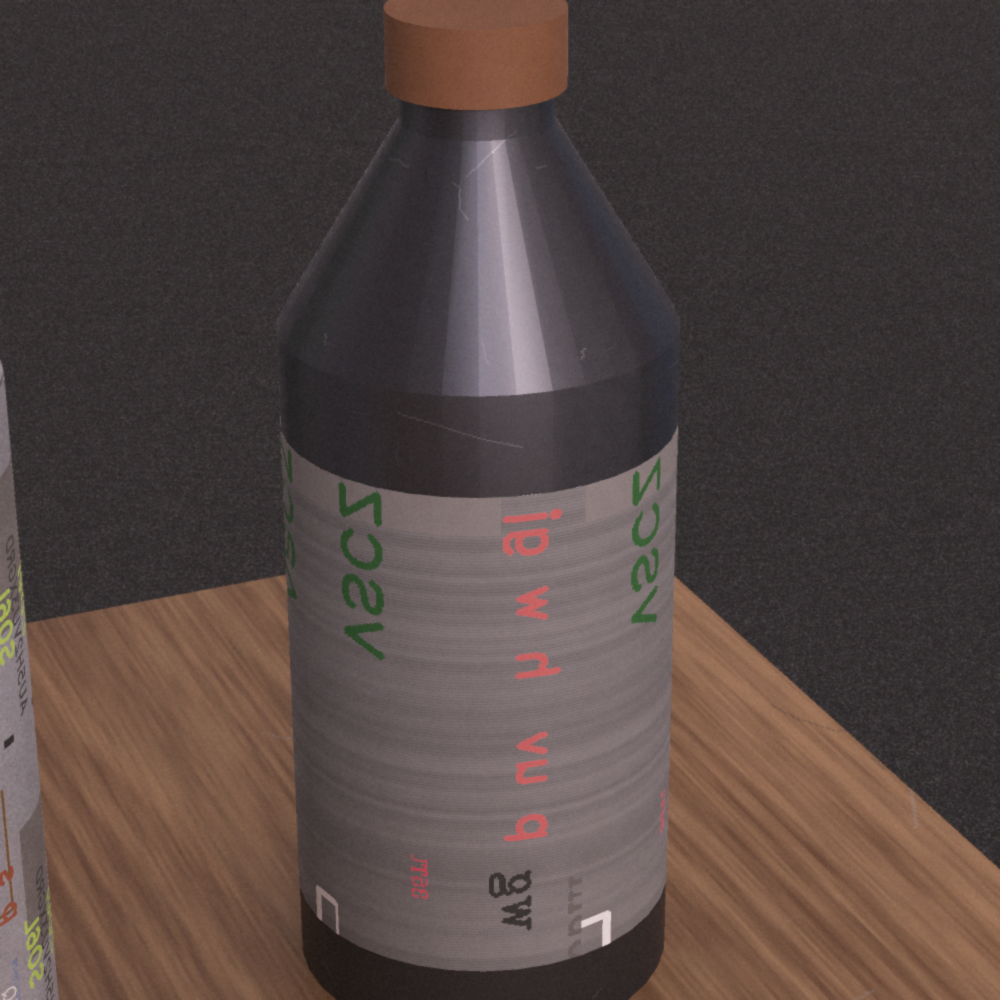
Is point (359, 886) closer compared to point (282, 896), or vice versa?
point (359, 886)

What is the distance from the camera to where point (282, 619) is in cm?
62.8

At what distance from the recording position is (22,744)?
1.417 feet

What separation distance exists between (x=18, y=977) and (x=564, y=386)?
0.436 ft

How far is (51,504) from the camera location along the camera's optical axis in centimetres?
231.3

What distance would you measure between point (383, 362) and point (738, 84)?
313.4 cm

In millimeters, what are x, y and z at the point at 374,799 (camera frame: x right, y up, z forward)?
(-22, -52, 463)

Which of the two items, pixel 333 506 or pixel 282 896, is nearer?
pixel 333 506

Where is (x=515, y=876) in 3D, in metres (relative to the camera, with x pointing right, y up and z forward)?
(0.003, -0.065, 0.464)

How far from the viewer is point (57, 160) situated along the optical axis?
126.52 inches

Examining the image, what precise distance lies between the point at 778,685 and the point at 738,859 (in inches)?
2.90

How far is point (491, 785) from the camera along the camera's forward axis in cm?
45.6

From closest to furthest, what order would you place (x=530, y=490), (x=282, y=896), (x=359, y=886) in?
(x=530, y=490) → (x=359, y=886) → (x=282, y=896)

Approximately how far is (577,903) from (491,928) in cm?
1.6

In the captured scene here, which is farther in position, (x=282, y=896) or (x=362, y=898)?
(x=282, y=896)

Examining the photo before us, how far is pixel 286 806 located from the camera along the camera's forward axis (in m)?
0.551

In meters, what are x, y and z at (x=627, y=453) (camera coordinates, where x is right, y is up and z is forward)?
(0.021, 0.008, 0.442)

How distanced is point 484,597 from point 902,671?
5.326ft

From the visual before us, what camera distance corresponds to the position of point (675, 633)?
0.621 metres

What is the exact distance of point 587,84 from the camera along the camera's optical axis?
3.505 m

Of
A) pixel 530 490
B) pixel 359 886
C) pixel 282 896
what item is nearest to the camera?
pixel 530 490

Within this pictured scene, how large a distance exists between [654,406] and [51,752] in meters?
0.189

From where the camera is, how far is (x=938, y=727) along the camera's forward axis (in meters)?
1.952
